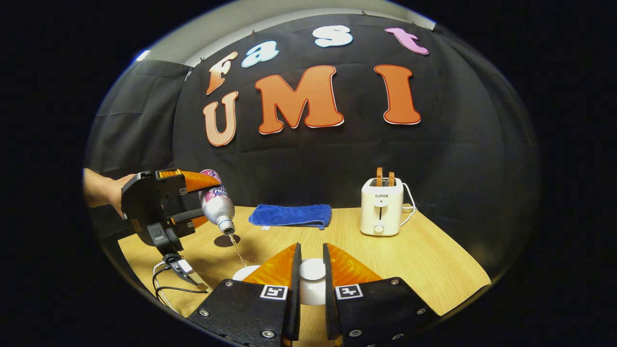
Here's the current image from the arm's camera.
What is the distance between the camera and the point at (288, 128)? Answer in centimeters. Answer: 60.0 centimeters.
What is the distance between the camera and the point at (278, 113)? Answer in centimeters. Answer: 58.9 centimeters.
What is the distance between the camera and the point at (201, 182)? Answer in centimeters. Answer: 23.6 centimeters.
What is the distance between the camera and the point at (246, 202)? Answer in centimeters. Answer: 77.6 centimeters.
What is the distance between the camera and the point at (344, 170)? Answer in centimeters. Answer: 59.5 centimeters.
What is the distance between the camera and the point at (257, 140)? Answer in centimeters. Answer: 65.2 centimeters.
